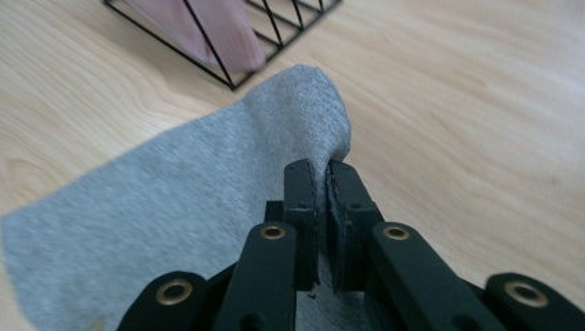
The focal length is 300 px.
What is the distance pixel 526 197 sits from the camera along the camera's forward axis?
20.7 cm

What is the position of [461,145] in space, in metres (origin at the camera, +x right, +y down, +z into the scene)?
(0.129, -0.015, 0.226)

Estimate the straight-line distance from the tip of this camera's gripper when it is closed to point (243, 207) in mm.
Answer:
96

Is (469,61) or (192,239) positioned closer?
(192,239)

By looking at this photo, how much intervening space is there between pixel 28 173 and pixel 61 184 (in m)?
0.029

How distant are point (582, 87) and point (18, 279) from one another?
438 millimetres

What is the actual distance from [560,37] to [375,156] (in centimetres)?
22.9

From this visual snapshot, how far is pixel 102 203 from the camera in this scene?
0.201 meters

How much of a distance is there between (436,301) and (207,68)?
0.259 metres

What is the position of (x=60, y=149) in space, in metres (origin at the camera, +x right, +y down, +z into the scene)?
(-0.177, -0.012, 0.227)

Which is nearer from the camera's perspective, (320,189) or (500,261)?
(320,189)

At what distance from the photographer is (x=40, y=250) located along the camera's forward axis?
187 millimetres

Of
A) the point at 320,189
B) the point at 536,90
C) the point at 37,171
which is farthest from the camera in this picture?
the point at 536,90

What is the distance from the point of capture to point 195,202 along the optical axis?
0.201m

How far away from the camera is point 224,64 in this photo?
25.2 centimetres

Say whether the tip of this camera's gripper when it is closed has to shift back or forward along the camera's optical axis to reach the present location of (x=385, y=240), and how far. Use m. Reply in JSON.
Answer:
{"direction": "back", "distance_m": 0.046}

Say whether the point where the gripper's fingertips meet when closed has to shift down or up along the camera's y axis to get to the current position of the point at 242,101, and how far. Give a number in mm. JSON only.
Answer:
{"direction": "up", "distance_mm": 55}

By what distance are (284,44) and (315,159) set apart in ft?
0.637

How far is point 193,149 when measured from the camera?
8.47 inches

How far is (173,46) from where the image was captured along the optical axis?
0.278 m

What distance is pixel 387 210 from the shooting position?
202mm

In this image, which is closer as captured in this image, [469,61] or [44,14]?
[469,61]

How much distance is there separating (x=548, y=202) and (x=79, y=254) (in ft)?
1.025

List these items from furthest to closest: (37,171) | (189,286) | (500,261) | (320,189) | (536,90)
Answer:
1. (536,90)
2. (37,171)
3. (500,261)
4. (320,189)
5. (189,286)

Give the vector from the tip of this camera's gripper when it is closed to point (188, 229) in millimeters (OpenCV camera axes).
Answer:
(-76, 35, 81)

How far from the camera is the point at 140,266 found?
0.182m

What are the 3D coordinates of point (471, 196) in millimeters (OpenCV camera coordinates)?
(125, 22, 207)
